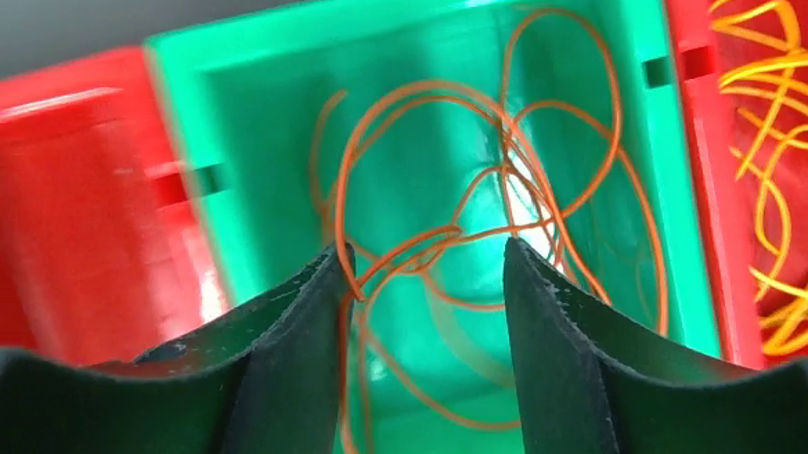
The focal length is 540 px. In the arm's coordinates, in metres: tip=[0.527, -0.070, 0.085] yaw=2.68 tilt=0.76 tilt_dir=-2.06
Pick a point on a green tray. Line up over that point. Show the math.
Green tray: at (246, 82)
Going straight down, the gripper lands at: (426, 210)
Error right in the image ~ -0.049 m
Error up in the image ~ 0.046 m
Image right, in the arm's axes = (cos(yaw), sin(yaw)) = (cos(2.68), sin(2.68)) = (-0.895, 0.445)
Image up, in the arm's axes = (-sin(yaw), cos(yaw)) = (-0.445, -0.895)
Move = error right * image right + error up * image up = -0.049 * (-0.895, 0.445) + 0.046 * (-0.445, -0.895) = (0.023, -0.063) m
New position = tip + move = (0.527, -0.070) + (0.023, -0.063) = (0.550, -0.133) m
Distance to move = sqrt(0.023**2 + (-0.063)**2) = 0.067 m
Lined up already (within 0.02 m)? 0.067 >= 0.02, so no
